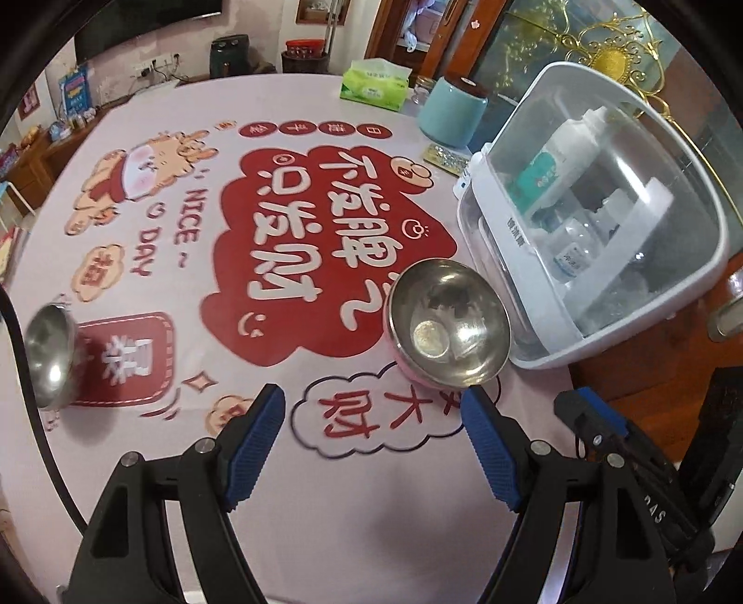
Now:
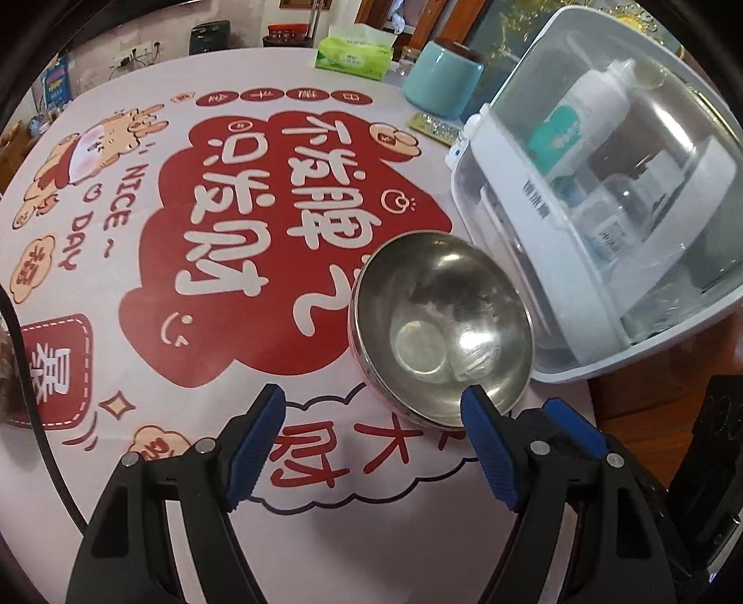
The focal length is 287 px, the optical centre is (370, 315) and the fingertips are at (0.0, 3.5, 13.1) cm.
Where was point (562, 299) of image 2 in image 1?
[533, 306]
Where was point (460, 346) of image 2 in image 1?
[458, 337]
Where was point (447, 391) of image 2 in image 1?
[449, 368]
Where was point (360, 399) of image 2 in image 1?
[389, 374]
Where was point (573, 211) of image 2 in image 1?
[550, 236]
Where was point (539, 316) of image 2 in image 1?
[519, 318]
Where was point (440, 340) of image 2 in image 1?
[445, 333]
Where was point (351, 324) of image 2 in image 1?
[386, 324]
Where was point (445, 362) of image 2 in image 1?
[448, 349]
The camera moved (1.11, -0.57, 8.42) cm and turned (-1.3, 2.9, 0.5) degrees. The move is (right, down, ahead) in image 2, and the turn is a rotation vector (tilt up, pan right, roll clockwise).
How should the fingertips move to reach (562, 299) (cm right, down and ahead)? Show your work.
Match in image 1: (533, 306)
Lens distortion: too large to triangulate
Estimated depth ≈ 16.3 cm
Right of the camera ≈ 13.1 cm
Down from the camera ≈ -1.1 cm
From the fingertips = (right, down, depth) - fingertips = (13.1, -1.1, 16.3) - (0.0, 3.5, 13.1) = (13.1, -4.6, 3.2) cm
Would closing now pinch that exact spot? no
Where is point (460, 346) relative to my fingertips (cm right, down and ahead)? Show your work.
Match in image 1: (458, 337)
Lens distortion: too large to triangulate
Estimated depth ≈ 18.5 cm
Right of the camera ≈ 6.1 cm
Down from the camera ≈ 2.1 cm
From the fingertips = (right, down, depth) - fingertips = (6.1, 2.1, 18.5) - (0.0, 3.5, 13.1) = (6.1, -1.4, 5.4) cm
Would closing now pinch that exact spot? no
